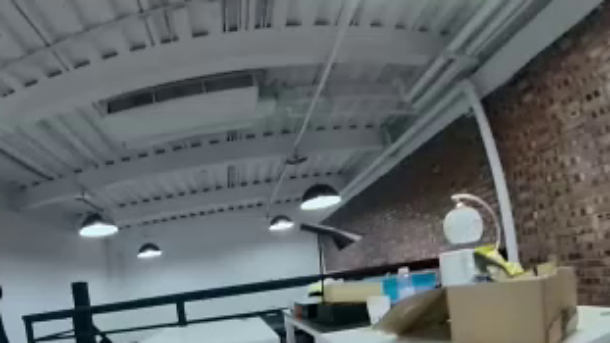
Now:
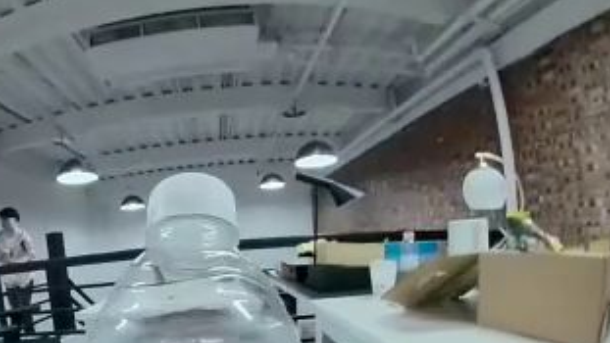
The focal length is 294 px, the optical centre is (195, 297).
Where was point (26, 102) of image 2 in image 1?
[49, 162]
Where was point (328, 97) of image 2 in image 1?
[327, 141]
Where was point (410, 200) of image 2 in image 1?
[414, 230]
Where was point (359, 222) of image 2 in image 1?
[368, 255]
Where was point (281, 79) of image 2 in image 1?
[282, 129]
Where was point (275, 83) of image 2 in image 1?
[277, 133]
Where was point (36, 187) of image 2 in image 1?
[58, 238]
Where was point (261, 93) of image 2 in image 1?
[265, 143]
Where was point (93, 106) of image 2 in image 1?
[110, 164]
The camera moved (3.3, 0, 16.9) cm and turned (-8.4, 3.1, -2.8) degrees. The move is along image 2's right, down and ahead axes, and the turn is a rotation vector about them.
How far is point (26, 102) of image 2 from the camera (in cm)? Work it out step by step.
Same point in image 1: (49, 162)
Lens distortion: too large to triangulate
Depth by eye ≈ 304.9 cm
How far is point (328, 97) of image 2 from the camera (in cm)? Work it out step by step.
Same point in image 1: (327, 141)
Lens distortion: too large to triangulate
Depth by eye ≈ 317.0 cm
